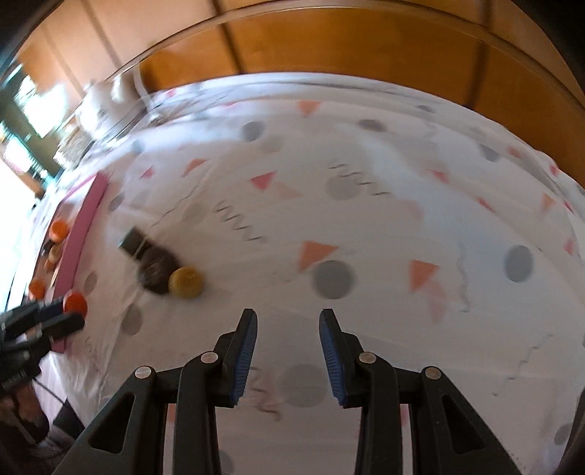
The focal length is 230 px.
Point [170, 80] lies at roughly 34.5 cm from the camera.
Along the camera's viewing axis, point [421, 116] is 20.7 cm out.
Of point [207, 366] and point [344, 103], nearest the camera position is point [207, 366].
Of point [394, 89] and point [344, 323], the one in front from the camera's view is point [344, 323].
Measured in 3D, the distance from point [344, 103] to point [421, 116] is 10.9 cm.
